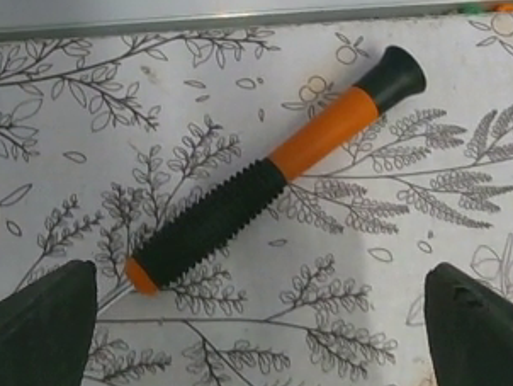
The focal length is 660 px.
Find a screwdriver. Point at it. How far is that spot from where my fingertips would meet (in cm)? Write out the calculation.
Where the fingertips would meet: at (257, 275), depth ≈ 14.9 cm
Screwdriver: at (214, 218), depth ≈ 16.7 cm
Forward = object depth − fingertip depth = 16.7 − 14.9 = 1.8 cm
Right of the fingertips ≈ -1.1 cm
Down from the fingertips ≈ -1.2 cm
Straight-line distance = √(forward² + right² + down²) = √(1.8² + (-1.1)² + (-1.2)²) = 2.4 cm
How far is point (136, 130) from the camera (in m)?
0.177
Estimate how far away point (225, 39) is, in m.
0.185
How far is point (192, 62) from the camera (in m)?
0.183
